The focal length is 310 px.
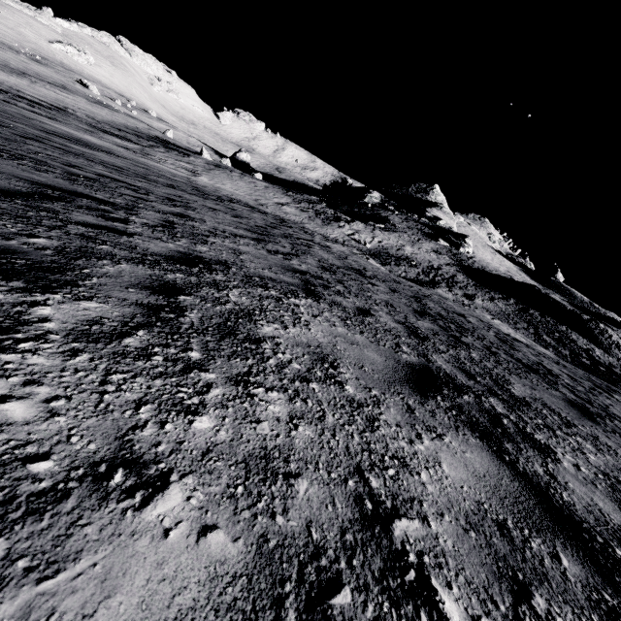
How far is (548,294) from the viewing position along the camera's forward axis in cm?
3547

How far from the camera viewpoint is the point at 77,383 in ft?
3.81

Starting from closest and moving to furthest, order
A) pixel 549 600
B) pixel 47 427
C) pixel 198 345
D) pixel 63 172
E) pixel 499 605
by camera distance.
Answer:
pixel 47 427
pixel 499 605
pixel 549 600
pixel 198 345
pixel 63 172

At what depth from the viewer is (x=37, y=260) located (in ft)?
6.58

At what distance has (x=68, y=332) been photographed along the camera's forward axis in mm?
1415

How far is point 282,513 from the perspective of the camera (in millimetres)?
1048

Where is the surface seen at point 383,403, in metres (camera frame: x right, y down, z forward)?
(0.55, 0.69, 2.32)

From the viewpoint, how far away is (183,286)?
2.72 metres

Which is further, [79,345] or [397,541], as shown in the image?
[79,345]

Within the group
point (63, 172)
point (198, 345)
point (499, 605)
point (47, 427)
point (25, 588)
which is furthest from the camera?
point (63, 172)

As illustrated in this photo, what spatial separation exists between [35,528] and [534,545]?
2.02 metres

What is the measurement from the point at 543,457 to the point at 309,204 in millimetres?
35377

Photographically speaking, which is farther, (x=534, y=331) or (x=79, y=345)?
(x=534, y=331)

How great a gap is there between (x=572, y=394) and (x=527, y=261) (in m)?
85.3

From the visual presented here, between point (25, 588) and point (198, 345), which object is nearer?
point (25, 588)

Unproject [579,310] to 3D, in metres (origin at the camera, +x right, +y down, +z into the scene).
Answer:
(29.73, -0.05, 34.28)

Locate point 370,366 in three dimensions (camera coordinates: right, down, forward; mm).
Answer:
(578, 540, 3008)

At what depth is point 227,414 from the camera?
139cm

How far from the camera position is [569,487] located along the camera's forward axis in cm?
239

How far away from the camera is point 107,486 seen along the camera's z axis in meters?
0.87

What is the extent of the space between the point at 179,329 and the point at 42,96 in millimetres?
38526

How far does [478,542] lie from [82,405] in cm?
170

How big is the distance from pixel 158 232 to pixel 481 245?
238ft
